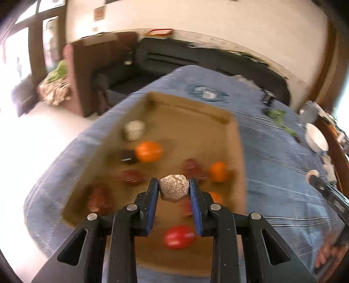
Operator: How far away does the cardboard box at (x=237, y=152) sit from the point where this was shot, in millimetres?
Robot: 213 millimetres
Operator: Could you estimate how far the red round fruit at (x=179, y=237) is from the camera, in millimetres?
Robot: 117 millimetres
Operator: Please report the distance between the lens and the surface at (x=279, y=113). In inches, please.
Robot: 16.7 inches
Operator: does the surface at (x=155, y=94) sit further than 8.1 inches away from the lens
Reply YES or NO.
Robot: YES
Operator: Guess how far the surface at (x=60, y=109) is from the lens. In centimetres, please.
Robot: 136.5 centimetres
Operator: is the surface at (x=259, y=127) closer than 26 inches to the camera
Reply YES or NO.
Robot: YES
